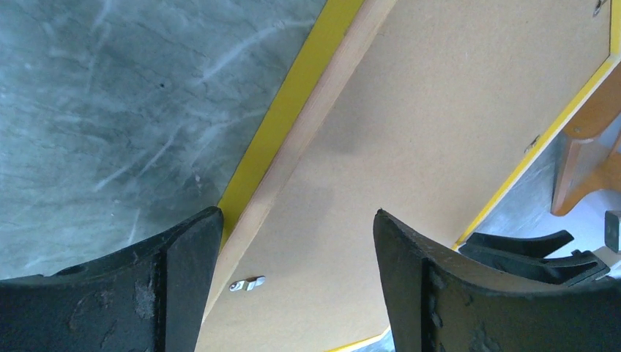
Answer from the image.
(1) How far away does the surface at (x=406, y=180) sit from the point where this was shot? Roughly is fine.
Solution: 24 centimeters.
(2) What is the depth value of the small metal clip near (x=247, y=283)? Roughly is fine.
Solution: 20 centimeters.
(3) The surface at (x=499, y=109) further away than the surface at (x=245, y=93)?
Solution: Yes.
(4) Calculate the distance from the surface at (x=171, y=130) to the small metal clip near (x=247, y=283). Roughly is fine.
Solution: 11 centimeters.
(5) How far away from the viewer does the surface at (x=171, y=130) sit? Roughly is fine.
Solution: 12 centimeters.
(6) Guess how far the surface at (x=506, y=240) is from the lens. Roughly is fine.
Solution: 41 centimeters.
